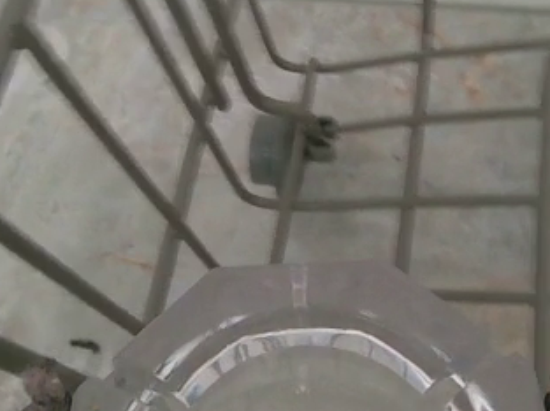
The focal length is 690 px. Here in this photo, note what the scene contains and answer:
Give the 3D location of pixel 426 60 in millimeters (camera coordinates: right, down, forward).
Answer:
(63, -61, 285)

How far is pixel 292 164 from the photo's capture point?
237 mm

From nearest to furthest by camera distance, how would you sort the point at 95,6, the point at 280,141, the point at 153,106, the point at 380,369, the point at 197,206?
the point at 380,369, the point at 280,141, the point at 197,206, the point at 153,106, the point at 95,6

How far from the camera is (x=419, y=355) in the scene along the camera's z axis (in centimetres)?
9.4

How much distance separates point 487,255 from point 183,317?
17.1 centimetres

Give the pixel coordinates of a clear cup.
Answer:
(322, 399)

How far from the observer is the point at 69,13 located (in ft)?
1.12

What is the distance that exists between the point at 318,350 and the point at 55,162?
0.23m

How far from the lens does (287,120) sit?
240 mm

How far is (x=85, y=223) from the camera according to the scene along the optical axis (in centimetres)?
28.5

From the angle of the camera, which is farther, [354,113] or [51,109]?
[51,109]

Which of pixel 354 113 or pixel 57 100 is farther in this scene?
pixel 57 100

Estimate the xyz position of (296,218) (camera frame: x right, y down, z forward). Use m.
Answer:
(0.008, 0.005, 0.267)

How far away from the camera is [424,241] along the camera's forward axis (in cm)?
25.2

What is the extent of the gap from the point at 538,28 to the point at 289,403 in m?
0.24

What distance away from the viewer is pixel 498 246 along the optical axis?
0.24 meters

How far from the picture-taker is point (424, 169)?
264 mm

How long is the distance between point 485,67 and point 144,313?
16.7 centimetres
